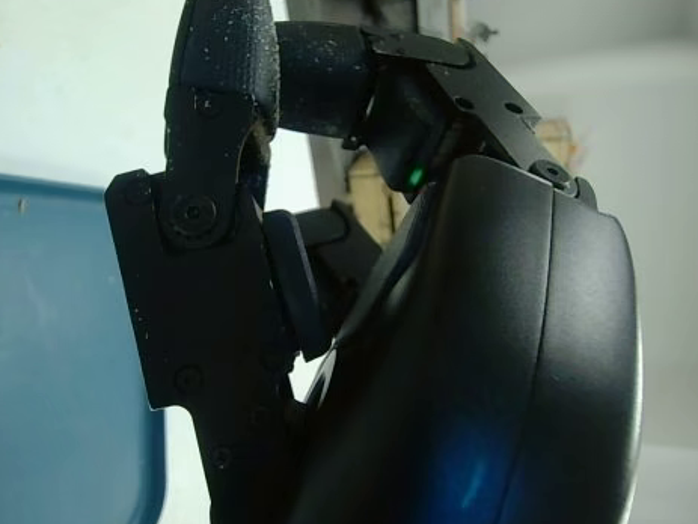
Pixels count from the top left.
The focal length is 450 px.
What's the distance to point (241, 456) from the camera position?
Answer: 6.6 cm
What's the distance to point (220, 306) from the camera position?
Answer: 6.9 cm
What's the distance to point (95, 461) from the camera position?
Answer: 26.7 cm
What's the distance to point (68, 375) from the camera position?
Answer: 24.8 cm
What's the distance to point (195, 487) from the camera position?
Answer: 37.5 cm
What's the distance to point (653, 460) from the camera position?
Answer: 308.2 cm
